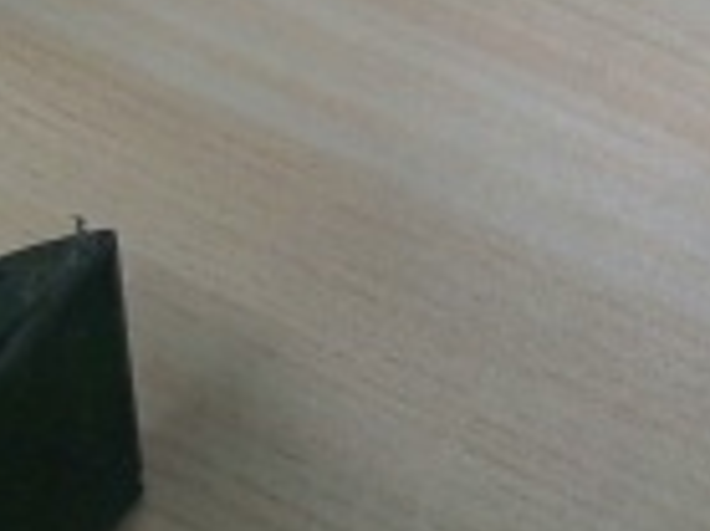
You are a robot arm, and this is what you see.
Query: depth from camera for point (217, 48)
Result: 4.9 in
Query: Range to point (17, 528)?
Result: 2.9 in
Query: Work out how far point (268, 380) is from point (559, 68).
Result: 1.8 in
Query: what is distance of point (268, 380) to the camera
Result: 4.2 in
